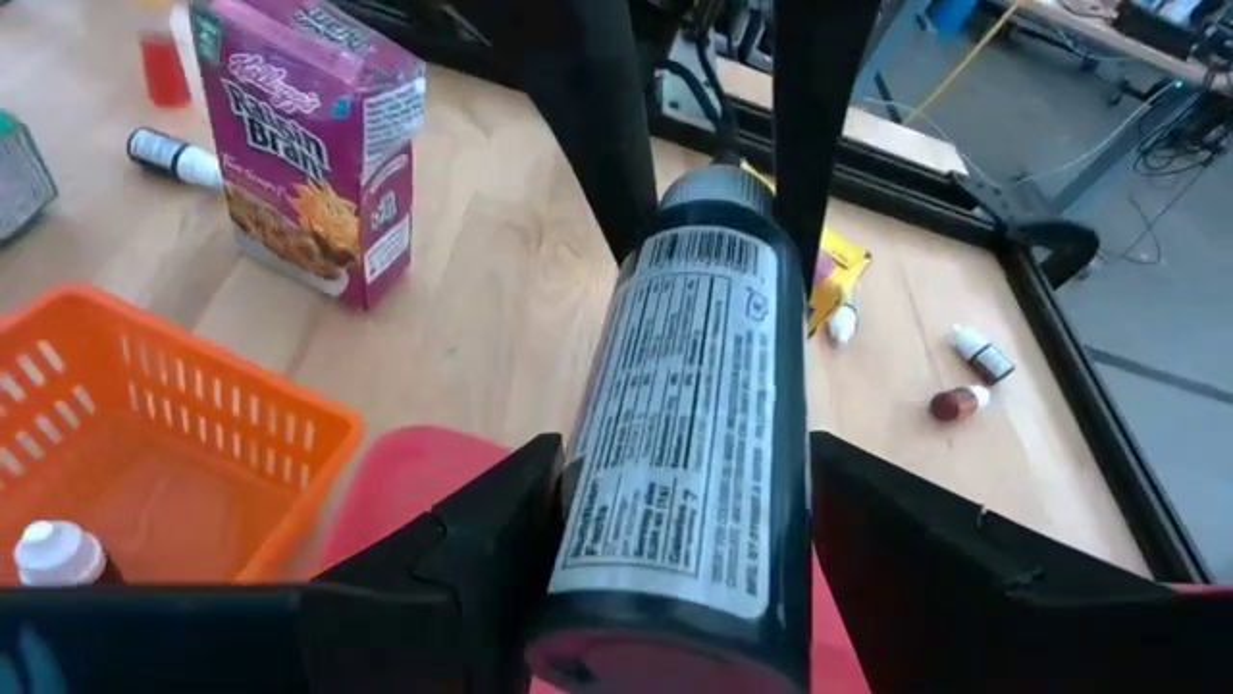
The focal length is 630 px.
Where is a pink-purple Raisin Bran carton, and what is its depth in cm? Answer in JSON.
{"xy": [314, 85], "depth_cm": 22.0}
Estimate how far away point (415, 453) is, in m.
0.202
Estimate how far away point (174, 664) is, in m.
0.036
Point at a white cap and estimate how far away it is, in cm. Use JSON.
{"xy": [58, 552], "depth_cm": 17.1}
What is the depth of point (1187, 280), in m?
2.846
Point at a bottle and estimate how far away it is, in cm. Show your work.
Location: (977, 349)
Edge pixels: (952, 327), (1002, 377)
Apparent size = sqrt((1002 - 952)^2 + (377 - 327)^2) = 71 px
Physical size: about 4.7 cm
Distance from the camera = focal length * physical size / apparent size = 630 * 4.7 / 71 = 41.7 cm
